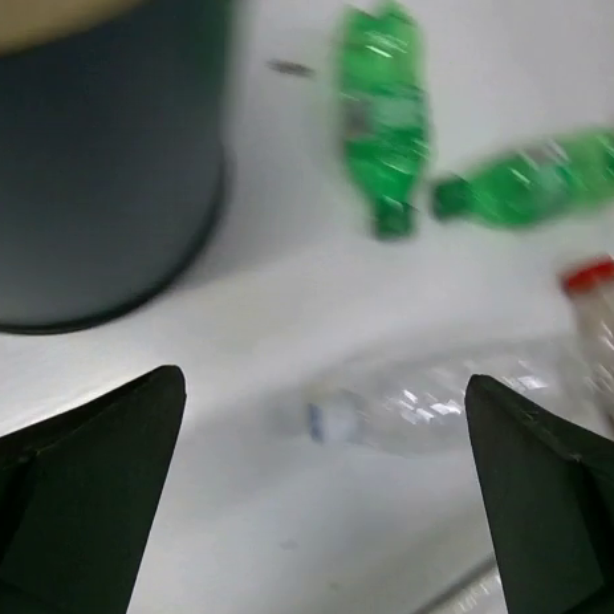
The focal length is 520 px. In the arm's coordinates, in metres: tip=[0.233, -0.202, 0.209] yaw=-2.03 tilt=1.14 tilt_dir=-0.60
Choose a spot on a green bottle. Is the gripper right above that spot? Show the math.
Green bottle: at (379, 56)
Spot straight below the gripper: (244, 416)
Gap right in the picture ≈ 0.071 m
Gap up in the picture ≈ 0.238 m
Picture right, in the arm's axes = (cos(yaw), sin(yaw)) = (cos(-2.03), sin(-2.03)) = (-0.443, -0.896)
Picture up, in the arm's axes = (-sin(yaw), cos(yaw)) = (0.896, -0.443)
Move = gap right * picture right + gap up * picture up = 0.071 * (-0.443, -0.896) + 0.238 * (0.896, -0.443) = (0.182, -0.169) m
Target = tip + move = (0.233, -0.202) + (0.182, -0.169) = (0.415, -0.371) m
Distance to move = sqrt(0.182^2 + (-0.169)^2) = 0.248 m
Lined up (within 0.02 m)? 0.248 >= 0.02, so no
